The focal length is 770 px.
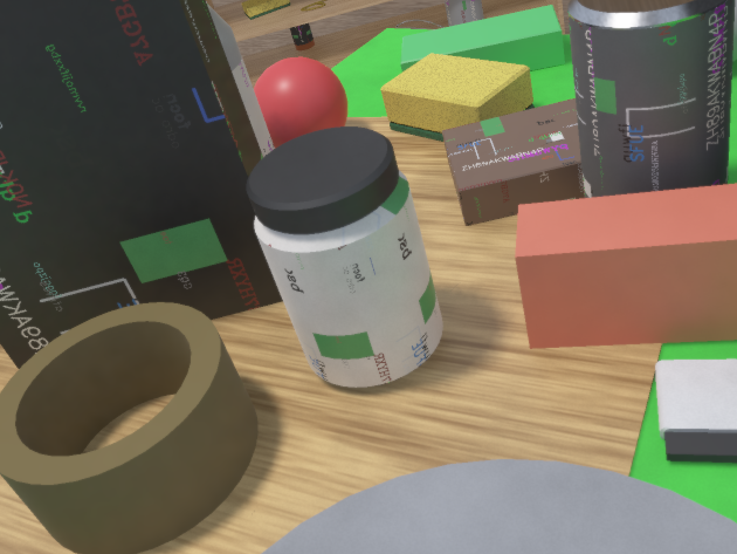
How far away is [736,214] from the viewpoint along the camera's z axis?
0.302m

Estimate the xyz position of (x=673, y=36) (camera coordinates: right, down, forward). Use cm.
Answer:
(11.9, -9.3, 30.2)

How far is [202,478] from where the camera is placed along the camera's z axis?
0.308 metres

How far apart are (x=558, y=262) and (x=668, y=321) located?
5.4 cm

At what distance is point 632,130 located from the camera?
0.331m

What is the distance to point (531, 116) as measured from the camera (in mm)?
461

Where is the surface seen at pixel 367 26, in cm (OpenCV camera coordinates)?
(-0.2, -67.6, 209.1)

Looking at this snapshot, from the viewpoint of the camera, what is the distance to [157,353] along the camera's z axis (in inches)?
14.29

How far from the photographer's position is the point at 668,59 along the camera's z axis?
0.307m

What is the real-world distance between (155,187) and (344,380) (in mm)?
130

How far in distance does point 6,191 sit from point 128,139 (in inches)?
2.56

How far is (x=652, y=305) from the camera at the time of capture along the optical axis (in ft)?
1.042

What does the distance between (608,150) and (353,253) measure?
0.130 m

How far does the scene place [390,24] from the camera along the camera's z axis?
2063mm

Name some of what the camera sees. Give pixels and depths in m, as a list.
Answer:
- jar [346, 254]: 0.300 m
- block [495, 40]: 0.560 m
- can [652, 90]: 0.316 m

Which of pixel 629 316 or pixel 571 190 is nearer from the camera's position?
pixel 629 316

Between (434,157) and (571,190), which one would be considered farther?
(434,157)

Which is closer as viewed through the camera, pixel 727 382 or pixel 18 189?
pixel 727 382
